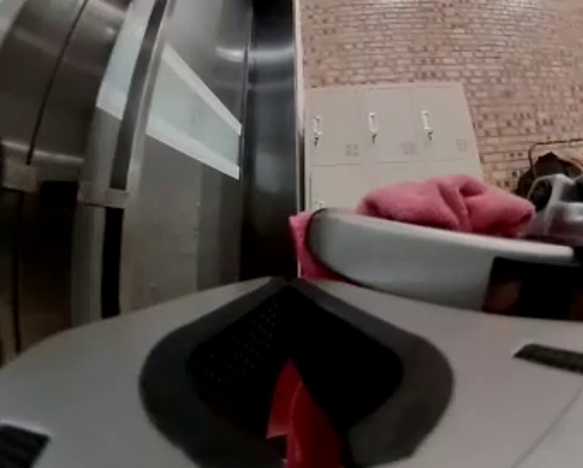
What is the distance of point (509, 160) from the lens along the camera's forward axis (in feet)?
5.108

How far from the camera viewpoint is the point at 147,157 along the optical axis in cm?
47.5

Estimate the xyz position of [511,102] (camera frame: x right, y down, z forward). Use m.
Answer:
(1.790, -0.902, 1.539)

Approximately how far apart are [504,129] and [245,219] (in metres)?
1.982

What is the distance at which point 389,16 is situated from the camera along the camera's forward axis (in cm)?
156.7

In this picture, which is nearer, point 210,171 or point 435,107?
point 210,171

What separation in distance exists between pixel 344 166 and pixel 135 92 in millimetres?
1061

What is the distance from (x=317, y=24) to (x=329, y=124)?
44.60 inches

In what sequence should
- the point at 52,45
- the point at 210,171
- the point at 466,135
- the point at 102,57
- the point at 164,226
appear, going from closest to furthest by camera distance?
the point at 52,45 < the point at 102,57 < the point at 164,226 < the point at 210,171 < the point at 466,135

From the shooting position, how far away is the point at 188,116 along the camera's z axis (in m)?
0.620

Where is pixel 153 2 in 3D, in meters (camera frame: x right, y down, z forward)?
(-0.295, -0.468, 0.354)

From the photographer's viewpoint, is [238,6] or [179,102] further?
[238,6]

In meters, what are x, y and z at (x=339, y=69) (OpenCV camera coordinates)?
(0.371, -1.159, 1.594)

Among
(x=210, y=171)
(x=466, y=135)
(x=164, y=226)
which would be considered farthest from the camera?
(x=466, y=135)

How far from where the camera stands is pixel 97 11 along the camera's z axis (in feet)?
0.816

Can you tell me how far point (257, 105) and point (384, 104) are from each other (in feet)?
2.307

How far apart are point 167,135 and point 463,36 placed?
2.444m

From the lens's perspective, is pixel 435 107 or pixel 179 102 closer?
pixel 179 102

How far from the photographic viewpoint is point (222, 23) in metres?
0.749

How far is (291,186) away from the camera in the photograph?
109.2 centimetres

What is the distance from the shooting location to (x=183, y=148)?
61.6 centimetres

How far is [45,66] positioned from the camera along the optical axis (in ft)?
0.672

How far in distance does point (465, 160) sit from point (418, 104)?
0.405 m
